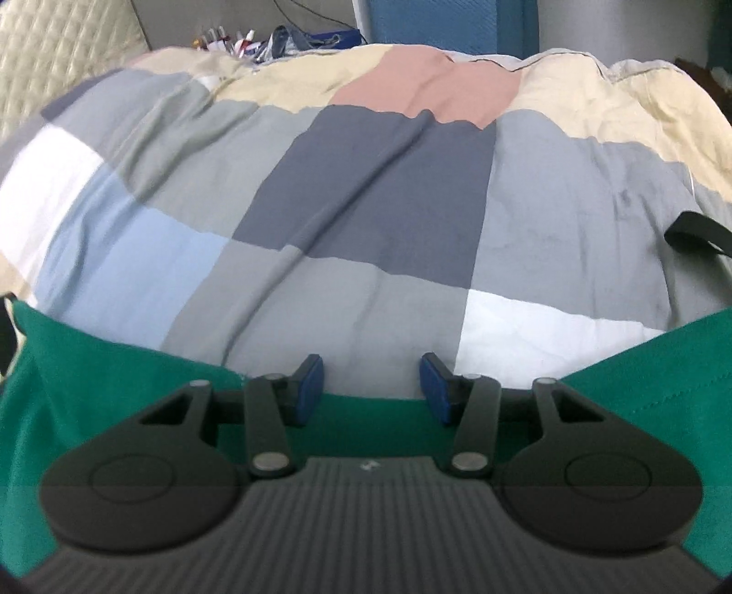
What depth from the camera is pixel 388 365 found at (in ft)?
0.513

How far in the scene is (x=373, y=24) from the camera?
0.887 metres

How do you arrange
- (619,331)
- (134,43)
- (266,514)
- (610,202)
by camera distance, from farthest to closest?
(134,43) → (610,202) → (619,331) → (266,514)

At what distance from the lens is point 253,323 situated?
0.595 ft

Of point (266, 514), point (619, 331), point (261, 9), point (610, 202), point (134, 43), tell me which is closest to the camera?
point (266, 514)

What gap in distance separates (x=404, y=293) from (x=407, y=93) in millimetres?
241

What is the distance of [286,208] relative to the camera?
24.4 cm

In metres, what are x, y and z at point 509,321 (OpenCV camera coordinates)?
(0.071, 0.018, 0.167)

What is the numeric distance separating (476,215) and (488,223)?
0.035 ft

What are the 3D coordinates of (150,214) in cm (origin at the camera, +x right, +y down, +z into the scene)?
(-21.5, -6.9, 27.4)

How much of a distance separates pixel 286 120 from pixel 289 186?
0.114 m

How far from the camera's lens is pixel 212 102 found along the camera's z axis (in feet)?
1.200

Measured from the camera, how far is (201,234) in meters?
0.250

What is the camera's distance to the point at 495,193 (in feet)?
0.707

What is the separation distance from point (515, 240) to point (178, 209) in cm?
28.1

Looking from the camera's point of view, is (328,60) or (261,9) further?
(261,9)

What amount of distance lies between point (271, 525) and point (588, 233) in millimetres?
217

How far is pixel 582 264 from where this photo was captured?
0.173 metres

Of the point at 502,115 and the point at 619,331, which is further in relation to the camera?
the point at 502,115

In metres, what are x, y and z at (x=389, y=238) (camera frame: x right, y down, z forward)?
(0.010, -0.030, 0.212)

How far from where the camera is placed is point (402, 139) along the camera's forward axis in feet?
0.867

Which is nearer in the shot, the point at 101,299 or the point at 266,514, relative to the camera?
the point at 266,514

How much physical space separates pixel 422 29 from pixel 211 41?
0.701 m
